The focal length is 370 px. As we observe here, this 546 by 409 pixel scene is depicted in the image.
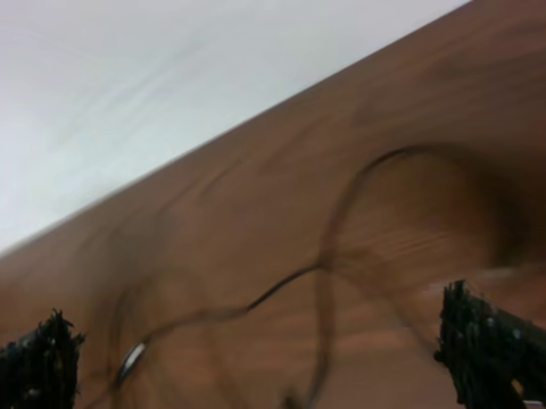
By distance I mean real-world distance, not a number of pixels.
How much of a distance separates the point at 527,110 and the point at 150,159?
49.5 centimetres

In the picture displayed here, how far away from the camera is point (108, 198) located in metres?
0.67

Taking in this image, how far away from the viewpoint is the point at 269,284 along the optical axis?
40.7 cm

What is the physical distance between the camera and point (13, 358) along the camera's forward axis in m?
0.07

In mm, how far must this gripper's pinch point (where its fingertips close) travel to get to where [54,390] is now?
47

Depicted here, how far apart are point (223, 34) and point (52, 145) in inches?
12.85

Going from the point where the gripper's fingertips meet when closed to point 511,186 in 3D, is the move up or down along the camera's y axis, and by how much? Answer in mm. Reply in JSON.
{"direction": "up", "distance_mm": 49}

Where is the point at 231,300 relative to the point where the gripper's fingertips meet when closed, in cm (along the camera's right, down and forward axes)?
(-4.1, 7.6, 32.9)

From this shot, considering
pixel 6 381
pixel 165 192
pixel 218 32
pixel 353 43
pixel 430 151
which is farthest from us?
pixel 165 192

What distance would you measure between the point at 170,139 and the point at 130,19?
0.626ft

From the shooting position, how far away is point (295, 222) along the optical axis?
427 mm

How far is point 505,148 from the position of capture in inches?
13.48

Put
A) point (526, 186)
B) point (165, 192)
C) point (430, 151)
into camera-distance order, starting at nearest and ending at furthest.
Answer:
point (526, 186), point (430, 151), point (165, 192)

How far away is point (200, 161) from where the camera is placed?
0.57 m

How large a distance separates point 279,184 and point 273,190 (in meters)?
0.01

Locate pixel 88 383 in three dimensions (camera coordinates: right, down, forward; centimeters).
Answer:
(-25.2, 24.5, 48.2)

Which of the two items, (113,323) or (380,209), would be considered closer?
(380,209)

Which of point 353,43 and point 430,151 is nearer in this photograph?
point 430,151

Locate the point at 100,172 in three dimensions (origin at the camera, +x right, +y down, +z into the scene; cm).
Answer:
(-29.4, -5.5, 60.6)

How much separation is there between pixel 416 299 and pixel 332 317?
0.253 ft

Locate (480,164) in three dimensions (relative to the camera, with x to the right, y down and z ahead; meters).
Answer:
(0.187, -0.037, 0.348)

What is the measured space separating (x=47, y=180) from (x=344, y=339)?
556 mm

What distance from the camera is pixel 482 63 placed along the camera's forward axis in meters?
0.39

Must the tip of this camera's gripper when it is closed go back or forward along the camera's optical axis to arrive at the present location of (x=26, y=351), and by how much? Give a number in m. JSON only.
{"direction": "back", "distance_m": 0.020}

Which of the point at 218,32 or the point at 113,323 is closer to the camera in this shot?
the point at 218,32

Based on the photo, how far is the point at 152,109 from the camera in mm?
509

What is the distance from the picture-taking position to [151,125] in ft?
1.75
